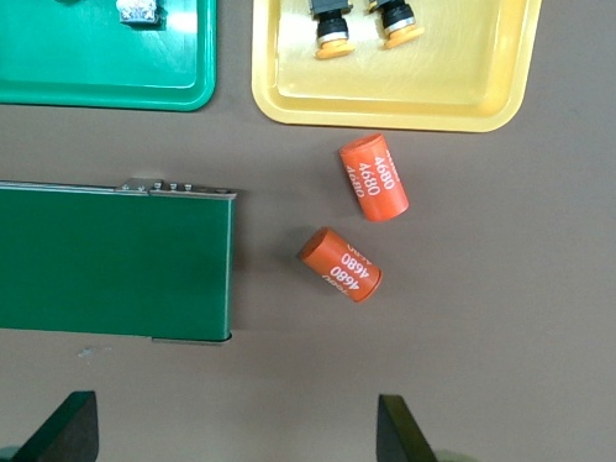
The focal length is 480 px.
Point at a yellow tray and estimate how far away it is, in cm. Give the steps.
Pixel: (456, 79)
Edges: (253, 26), (534, 33)
Span in pixels = sqrt((534 - 253)^2 + (33 - 26)^2) = 281 px
Physical span ≈ 26.6 cm
Depth = focal length * physical span / span in pixels = 480 * 26.6 / 281 = 45.4 cm
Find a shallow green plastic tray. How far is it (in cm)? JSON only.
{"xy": [27, 48], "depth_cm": 47.9}
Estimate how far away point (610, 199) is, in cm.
51.8
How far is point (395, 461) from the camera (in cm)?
12.6
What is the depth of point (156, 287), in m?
0.478
